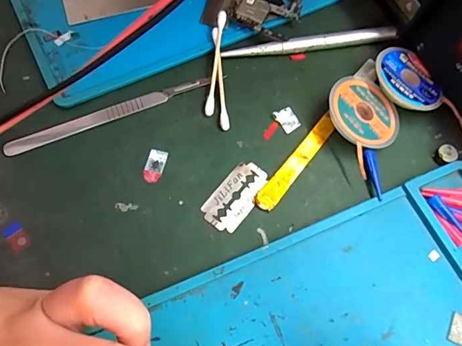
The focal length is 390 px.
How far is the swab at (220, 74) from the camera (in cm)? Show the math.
Opposite edges: (216, 30), (225, 131)
Actual size across the line of sight ≈ 6.2 cm
Size in the image = √((225 - 216)² + (131 - 30)²) = 101 px
Depth = focal length × actual size / size in the image = 390 × 6.2 / 101 = 23.9 cm
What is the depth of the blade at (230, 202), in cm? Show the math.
Opposite edges: (259, 167), (212, 225)
Actual size across the line of sight ≈ 4.2 cm
Size in the image = √((259 - 212)² + (225 - 167)²) = 75 px
Depth = focal length × actual size / size in the image = 390 × 4.2 / 75 = 21.8 cm
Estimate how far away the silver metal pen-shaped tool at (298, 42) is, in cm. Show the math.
Opposite edges: (222, 56), (397, 32)
Actual size across the line of sight ≈ 11.2 cm
Size in the image = √((397 - 222)² + (56 - 32)²) = 177 px
Depth = focal length × actual size / size in the image = 390 × 11.2 / 177 = 24.7 cm
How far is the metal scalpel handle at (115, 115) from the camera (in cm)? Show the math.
Opposite edges: (2, 152), (209, 79)
Actual size across the line of sight ≈ 13.1 cm
Size in the image = √((209 - 2)² + (152 - 79)²) = 219 px
Depth = focal length × actual size / size in the image = 390 × 13.1 / 219 = 23.3 cm
